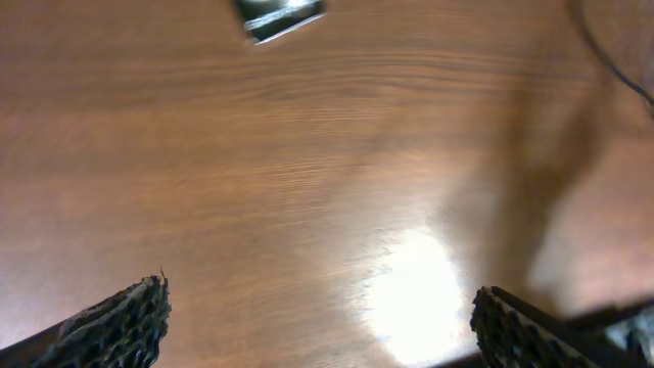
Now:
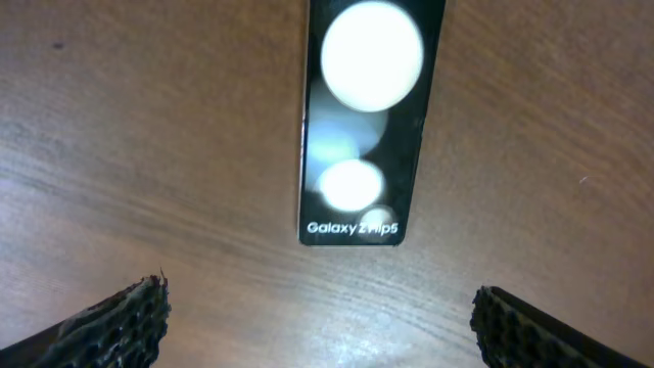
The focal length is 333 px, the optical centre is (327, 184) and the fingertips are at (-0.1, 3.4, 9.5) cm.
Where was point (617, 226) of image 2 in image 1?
out of view
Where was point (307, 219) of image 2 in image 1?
[249, 17]
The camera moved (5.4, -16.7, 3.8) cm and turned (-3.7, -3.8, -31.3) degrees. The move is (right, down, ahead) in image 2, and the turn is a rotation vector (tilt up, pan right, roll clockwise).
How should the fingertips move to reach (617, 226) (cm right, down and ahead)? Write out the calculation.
In image 1: out of view, so can't triangulate
Estimated depth ≈ 24.7 cm
Right of the camera ≈ 21.8 cm
Down from the camera ≈ 3.1 cm
Offset = (right, down, depth) − fingertips = (21.8, 3.1, 24.7) − (-0.1, 3.4, 9.5) = (21.9, -0.3, 15.2) cm
If I closed now, would that point be between the fingertips? no
